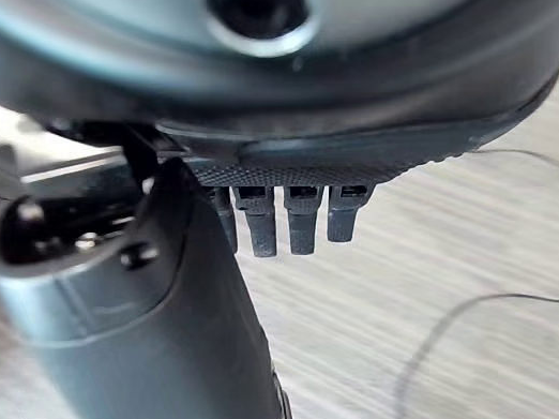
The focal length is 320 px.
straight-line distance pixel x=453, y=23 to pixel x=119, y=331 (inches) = 2.6
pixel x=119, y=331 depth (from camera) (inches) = 1.9
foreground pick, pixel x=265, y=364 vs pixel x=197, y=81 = pixel x=197, y=81
